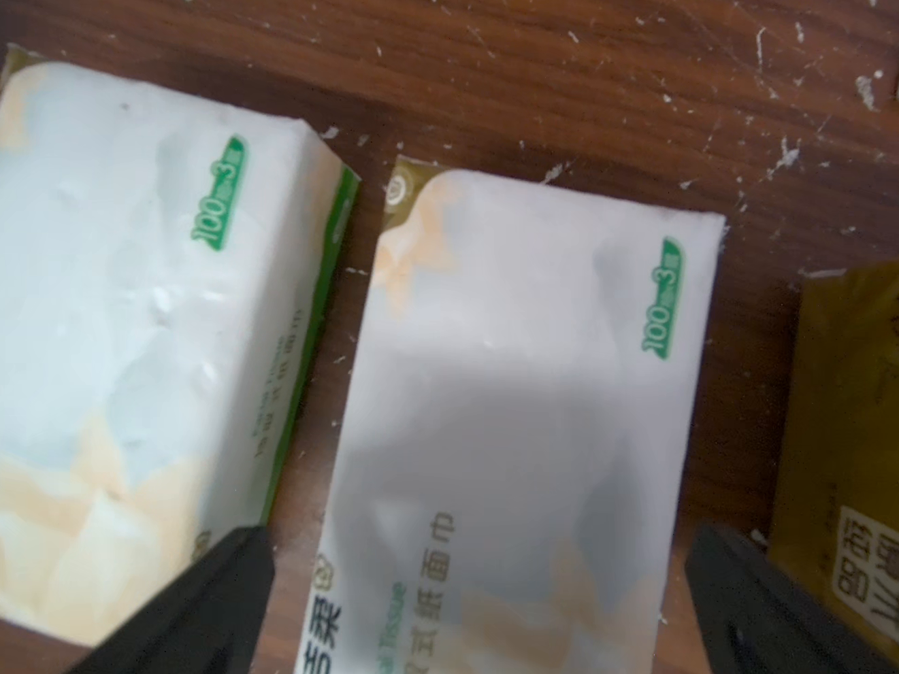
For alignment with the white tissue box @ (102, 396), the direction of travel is left.
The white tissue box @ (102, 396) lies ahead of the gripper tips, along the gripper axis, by 1.1 in.
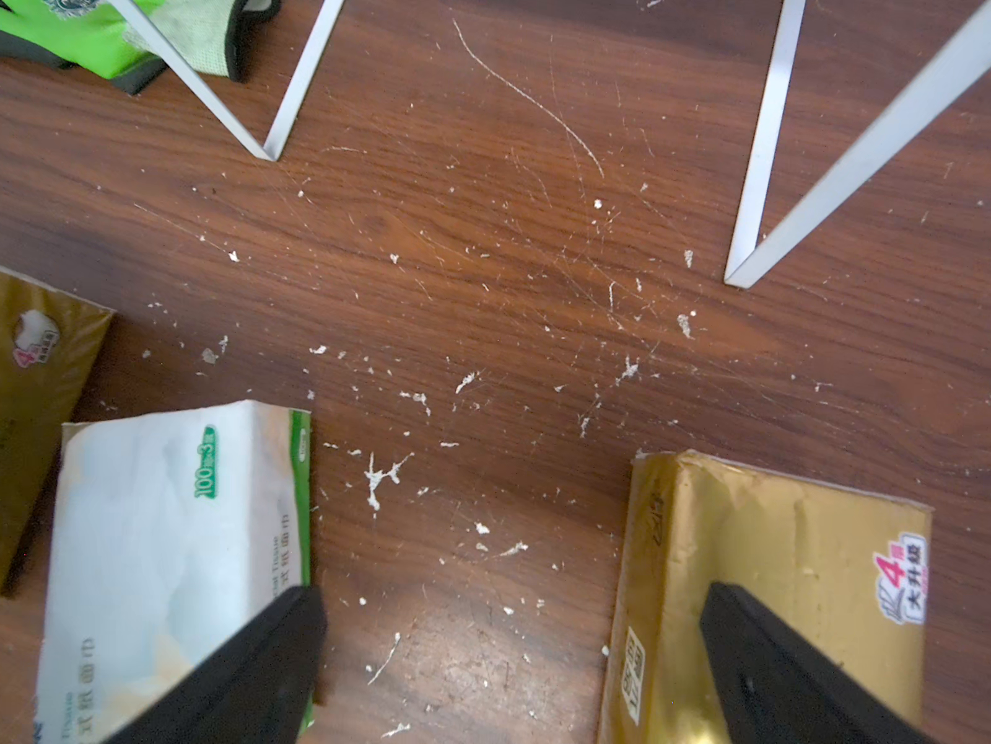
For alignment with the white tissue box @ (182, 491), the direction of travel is left.
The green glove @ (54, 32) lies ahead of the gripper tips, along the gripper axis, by 10.7 in.
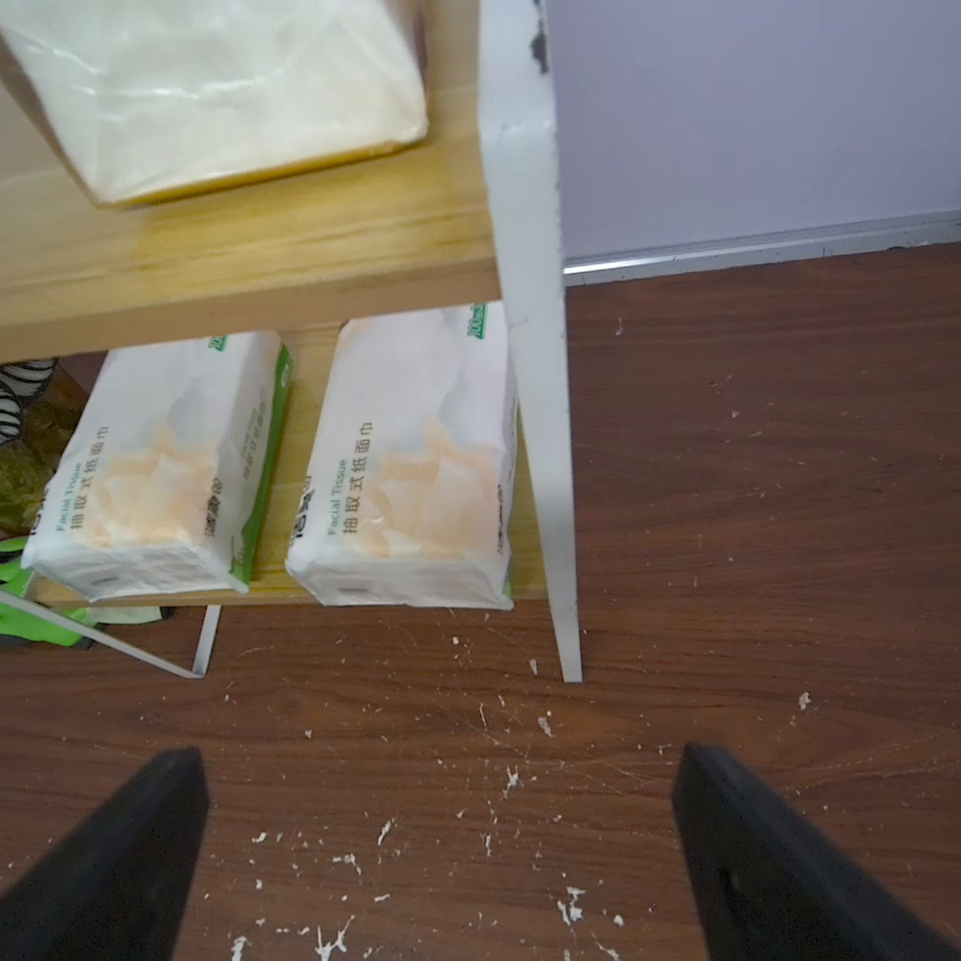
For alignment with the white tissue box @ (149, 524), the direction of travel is left.
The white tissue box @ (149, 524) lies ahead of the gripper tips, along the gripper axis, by 5.8 in.
